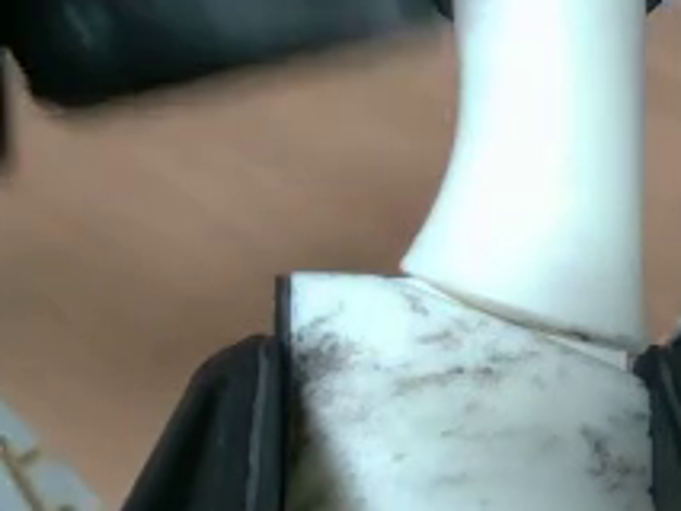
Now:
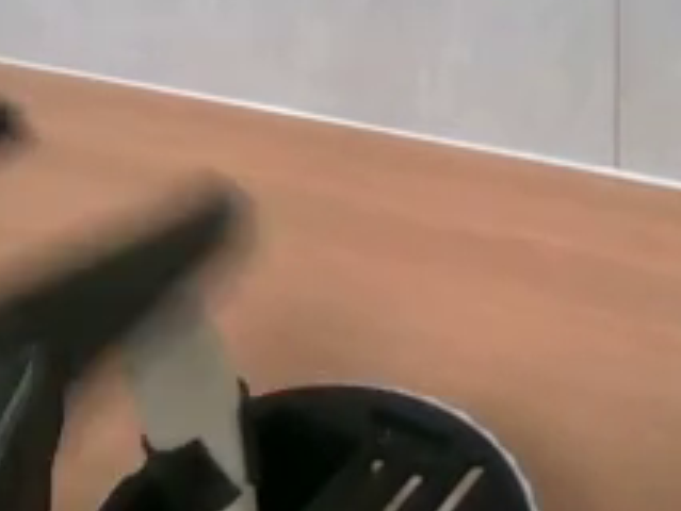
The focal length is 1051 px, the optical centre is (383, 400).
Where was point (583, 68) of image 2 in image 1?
out of view
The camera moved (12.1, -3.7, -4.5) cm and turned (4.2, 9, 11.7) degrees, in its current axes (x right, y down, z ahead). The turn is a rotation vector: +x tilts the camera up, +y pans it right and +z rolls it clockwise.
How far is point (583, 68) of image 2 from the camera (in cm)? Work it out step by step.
Same point in image 1: out of view, so can't triangulate
Depth: about 74.0 cm
